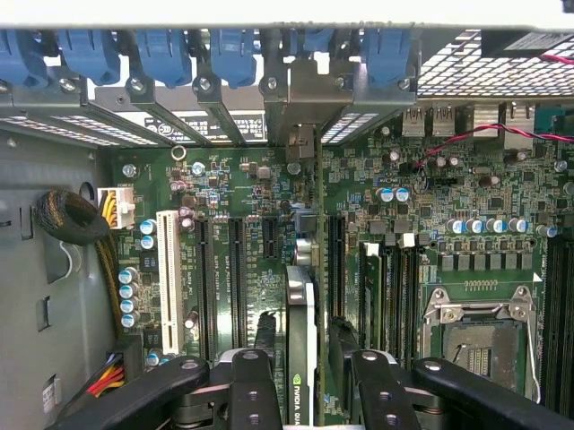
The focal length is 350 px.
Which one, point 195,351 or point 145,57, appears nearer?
point 145,57

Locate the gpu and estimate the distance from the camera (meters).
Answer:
[302,349], 0.144 meters

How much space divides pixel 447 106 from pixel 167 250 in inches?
7.09

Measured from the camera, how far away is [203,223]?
0.215 meters

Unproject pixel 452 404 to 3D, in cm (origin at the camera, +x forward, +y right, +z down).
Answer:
(9.2, 4.4, 4.9)

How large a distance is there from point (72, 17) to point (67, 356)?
17.0 centimetres

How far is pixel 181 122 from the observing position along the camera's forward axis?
14.6cm

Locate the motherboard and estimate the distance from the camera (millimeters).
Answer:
[413,206], 222 millimeters

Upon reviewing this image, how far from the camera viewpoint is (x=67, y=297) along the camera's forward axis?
17.8 centimetres

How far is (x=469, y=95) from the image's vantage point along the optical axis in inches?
7.10

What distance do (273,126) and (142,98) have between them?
0.198 feet

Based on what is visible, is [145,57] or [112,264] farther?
[112,264]

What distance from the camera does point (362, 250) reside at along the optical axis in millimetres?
222

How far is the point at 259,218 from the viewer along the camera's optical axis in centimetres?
21.9

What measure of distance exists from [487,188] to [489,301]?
0.241 feet

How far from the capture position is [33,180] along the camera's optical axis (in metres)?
0.154

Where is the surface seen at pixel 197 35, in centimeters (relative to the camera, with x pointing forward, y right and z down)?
(9.7, -2.5, -5.1)

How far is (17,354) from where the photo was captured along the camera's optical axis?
144 millimetres
